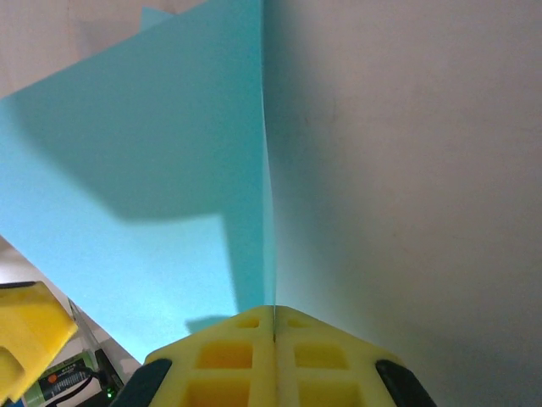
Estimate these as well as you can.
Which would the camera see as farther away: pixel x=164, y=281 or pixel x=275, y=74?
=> pixel x=164, y=281
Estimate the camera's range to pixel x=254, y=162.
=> approx. 101 millimetres
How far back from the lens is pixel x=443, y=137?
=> approx. 63 millimetres
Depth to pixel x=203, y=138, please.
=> approx. 101 millimetres
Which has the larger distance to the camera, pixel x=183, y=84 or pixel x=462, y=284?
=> pixel x=183, y=84
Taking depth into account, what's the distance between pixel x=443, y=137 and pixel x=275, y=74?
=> approx. 47 millimetres
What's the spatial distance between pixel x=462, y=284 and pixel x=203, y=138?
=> approx. 78 millimetres
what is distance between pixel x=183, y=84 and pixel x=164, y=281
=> approx. 71 millimetres
